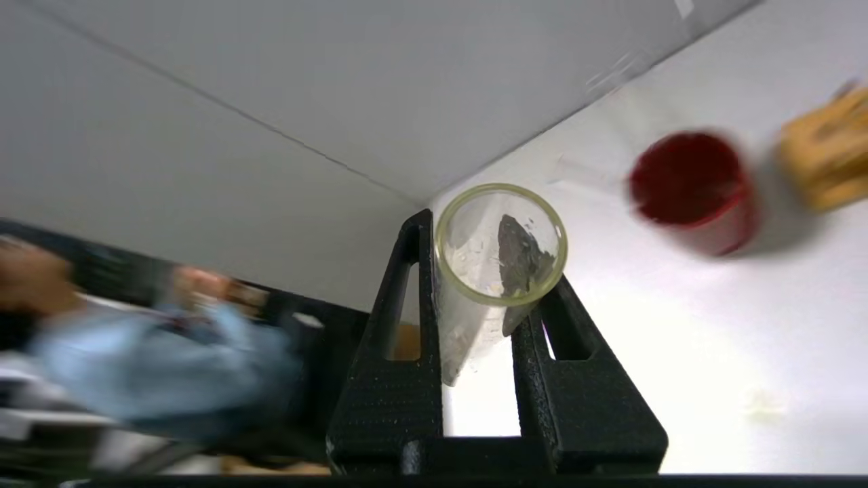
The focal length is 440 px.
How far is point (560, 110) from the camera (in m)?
0.528
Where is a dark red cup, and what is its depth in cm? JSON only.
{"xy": [692, 192], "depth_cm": 38.2}
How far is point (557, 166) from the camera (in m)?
0.525
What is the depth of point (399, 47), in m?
0.437
